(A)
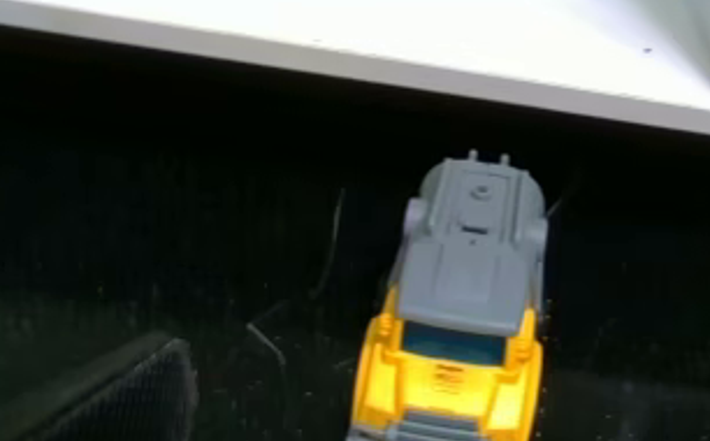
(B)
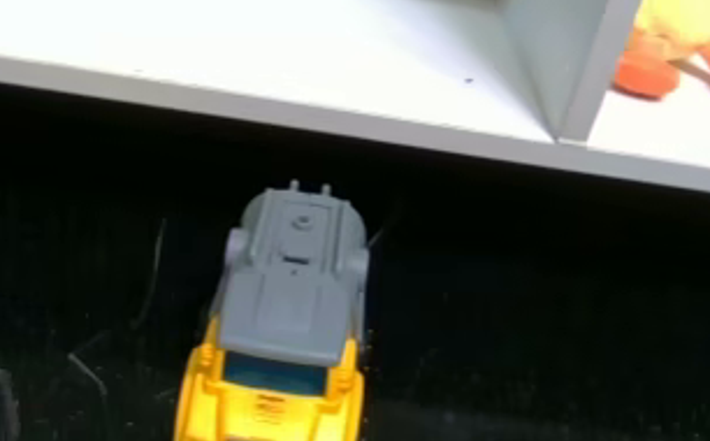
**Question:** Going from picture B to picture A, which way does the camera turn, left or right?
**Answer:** left

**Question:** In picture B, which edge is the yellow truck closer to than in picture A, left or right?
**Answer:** left

